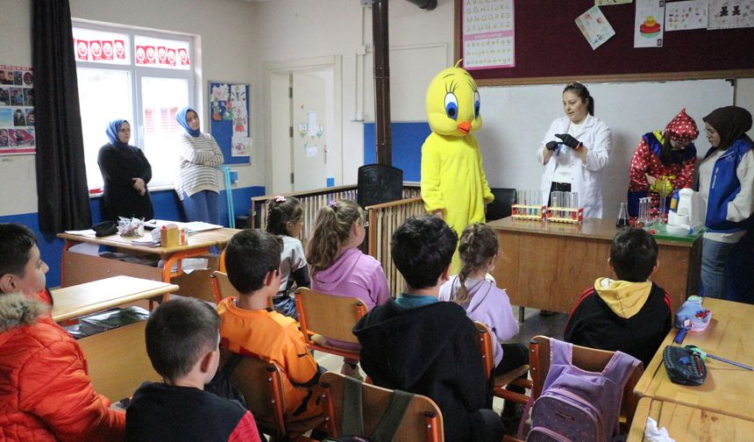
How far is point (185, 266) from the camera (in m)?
3.934
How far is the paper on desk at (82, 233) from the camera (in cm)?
394.7
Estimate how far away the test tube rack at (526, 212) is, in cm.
380.5
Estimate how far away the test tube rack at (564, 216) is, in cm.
367.7
